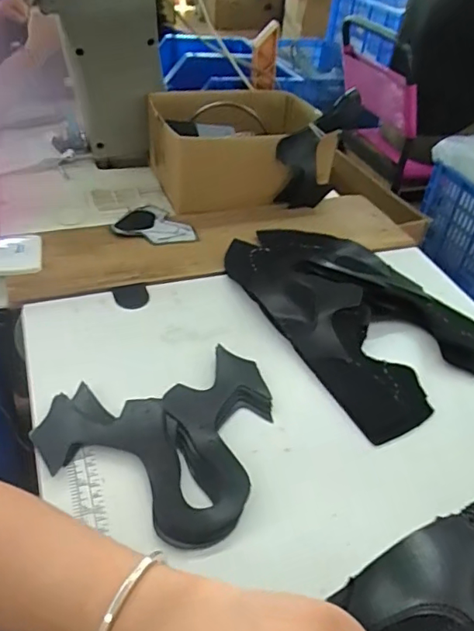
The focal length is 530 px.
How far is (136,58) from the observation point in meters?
0.90

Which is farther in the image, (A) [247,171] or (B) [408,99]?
(B) [408,99]

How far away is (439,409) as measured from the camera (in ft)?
1.77

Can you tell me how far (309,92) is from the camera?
7.285 feet

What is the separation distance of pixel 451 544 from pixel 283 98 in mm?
851

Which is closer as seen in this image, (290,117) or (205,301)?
(205,301)

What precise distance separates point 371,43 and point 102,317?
2337mm

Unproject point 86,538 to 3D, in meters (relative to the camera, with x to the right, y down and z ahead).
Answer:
(-0.086, 0.128, 0.304)

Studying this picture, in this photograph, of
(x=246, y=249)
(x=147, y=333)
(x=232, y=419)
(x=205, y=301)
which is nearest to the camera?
(x=232, y=419)

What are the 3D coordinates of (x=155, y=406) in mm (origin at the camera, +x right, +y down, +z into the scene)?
(-78, 87, 502)

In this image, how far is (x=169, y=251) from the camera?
729 millimetres

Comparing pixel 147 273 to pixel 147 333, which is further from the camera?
pixel 147 273

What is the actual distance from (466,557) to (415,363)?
0.37m

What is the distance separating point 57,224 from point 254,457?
48.6 centimetres

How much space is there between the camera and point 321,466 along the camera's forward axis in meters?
0.48

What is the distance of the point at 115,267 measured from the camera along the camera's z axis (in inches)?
27.07

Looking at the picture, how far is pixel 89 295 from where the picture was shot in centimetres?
64.2

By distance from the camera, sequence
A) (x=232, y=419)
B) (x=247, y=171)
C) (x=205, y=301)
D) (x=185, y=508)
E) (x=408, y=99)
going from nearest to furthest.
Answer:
(x=185, y=508)
(x=232, y=419)
(x=205, y=301)
(x=247, y=171)
(x=408, y=99)

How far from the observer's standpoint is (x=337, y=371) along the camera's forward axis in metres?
0.56

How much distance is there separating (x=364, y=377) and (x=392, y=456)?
9.2cm

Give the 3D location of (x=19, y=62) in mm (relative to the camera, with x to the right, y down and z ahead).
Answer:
(-430, -499, 1033)

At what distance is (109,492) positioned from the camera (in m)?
0.44

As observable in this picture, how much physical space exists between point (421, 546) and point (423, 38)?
1.76 m
